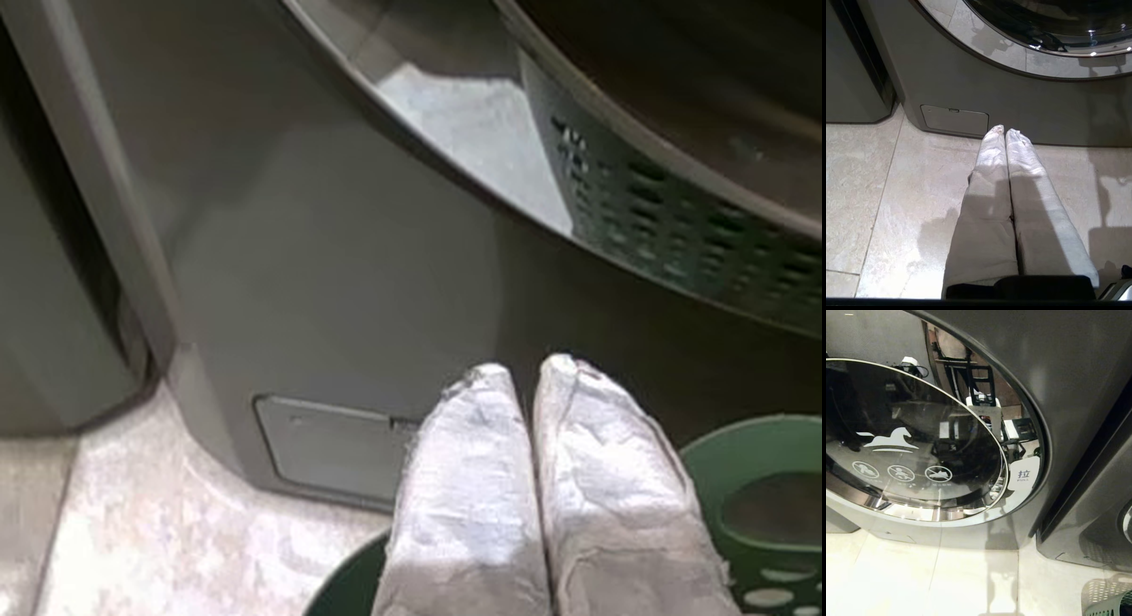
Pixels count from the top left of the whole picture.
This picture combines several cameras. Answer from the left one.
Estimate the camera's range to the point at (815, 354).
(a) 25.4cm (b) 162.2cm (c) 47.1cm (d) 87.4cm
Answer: (c)
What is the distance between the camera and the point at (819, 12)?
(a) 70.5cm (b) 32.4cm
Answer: (b)
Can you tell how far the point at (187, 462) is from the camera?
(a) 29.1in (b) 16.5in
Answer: (a)
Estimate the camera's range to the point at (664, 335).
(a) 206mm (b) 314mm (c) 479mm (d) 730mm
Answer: (c)
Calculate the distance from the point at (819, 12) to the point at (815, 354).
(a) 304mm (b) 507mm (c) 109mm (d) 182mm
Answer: (d)
